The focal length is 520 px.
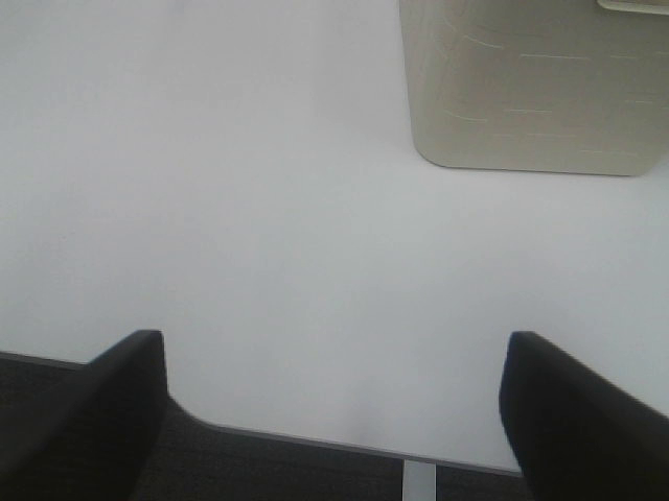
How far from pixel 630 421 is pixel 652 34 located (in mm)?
308

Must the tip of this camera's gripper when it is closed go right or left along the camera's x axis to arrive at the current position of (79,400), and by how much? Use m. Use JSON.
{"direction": "left", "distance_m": 0.041}

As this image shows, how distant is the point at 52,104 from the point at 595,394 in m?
0.502

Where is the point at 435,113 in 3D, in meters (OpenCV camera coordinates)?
(0.077, -0.091, 0.401)

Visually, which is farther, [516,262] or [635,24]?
[516,262]

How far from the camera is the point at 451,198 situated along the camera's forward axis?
437 mm

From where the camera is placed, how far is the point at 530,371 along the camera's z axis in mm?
106

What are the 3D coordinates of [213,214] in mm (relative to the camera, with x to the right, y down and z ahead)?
(-97, -14, 418)

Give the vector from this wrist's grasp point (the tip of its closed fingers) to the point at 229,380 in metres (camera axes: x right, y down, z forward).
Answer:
(-0.070, 0.067, 0.229)

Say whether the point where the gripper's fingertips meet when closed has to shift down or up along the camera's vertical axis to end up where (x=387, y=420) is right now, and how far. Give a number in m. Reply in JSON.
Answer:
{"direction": "down", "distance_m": 0.090}

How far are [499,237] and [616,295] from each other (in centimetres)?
9.3

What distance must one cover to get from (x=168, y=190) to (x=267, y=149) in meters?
0.090

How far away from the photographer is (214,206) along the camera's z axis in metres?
0.422

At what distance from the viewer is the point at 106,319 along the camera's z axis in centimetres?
36.7

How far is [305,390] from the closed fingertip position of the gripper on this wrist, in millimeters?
239

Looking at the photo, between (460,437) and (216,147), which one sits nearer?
(460,437)

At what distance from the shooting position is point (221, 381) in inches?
13.72

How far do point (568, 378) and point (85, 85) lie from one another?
502 mm

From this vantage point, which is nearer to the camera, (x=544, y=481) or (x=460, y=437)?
(x=544, y=481)

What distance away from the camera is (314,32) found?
0.541 meters

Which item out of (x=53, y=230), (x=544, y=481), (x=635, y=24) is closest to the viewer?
(x=544, y=481)

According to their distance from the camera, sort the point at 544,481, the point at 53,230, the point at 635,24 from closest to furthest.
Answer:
the point at 544,481, the point at 635,24, the point at 53,230

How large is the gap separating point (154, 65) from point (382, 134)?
0.229m

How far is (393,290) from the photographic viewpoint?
38.9 centimetres

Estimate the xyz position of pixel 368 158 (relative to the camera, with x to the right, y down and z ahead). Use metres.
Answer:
(0.029, -0.065, 0.456)

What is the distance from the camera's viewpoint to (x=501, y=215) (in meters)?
0.430

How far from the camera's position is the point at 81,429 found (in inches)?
3.25
